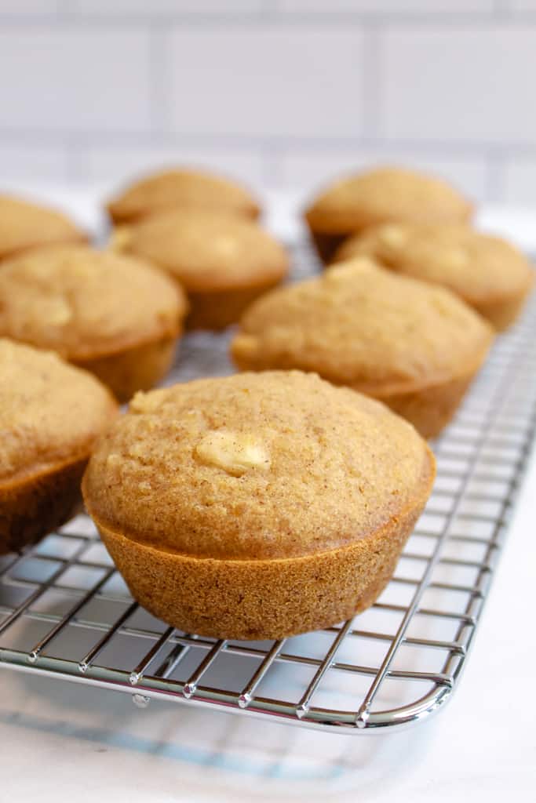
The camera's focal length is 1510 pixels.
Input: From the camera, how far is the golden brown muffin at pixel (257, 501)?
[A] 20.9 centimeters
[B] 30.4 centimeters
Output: [B]
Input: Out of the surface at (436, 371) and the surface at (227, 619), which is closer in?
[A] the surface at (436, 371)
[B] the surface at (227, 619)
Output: [B]
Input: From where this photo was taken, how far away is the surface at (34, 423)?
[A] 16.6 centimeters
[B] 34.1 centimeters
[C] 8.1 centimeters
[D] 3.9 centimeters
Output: [B]
